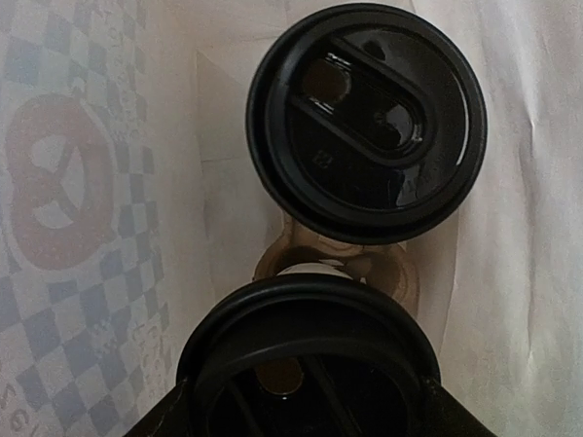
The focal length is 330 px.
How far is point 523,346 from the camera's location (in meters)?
0.176

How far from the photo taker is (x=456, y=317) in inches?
8.30

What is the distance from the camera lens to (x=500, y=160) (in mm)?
178

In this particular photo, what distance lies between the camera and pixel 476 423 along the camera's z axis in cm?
5.9

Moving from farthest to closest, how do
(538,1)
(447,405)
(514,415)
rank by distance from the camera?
(514,415), (538,1), (447,405)

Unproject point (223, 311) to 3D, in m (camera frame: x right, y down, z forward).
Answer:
(-0.019, 0.026, 0.089)

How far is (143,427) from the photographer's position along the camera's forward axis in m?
0.063

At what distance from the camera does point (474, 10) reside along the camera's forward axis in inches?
6.59

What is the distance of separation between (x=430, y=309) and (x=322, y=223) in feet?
0.520

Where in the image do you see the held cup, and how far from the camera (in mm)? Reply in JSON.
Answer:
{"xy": [307, 329], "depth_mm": 75}

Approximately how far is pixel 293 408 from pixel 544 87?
0.215m

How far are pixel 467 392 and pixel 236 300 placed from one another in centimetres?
22.4

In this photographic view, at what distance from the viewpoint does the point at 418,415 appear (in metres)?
0.073

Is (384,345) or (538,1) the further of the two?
(538,1)

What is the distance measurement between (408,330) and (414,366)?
0.038 feet

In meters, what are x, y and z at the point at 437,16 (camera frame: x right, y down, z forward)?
(0.102, -0.144, 0.187)

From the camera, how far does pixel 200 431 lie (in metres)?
0.076

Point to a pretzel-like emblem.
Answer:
[58,183]

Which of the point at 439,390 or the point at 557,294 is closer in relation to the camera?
the point at 439,390
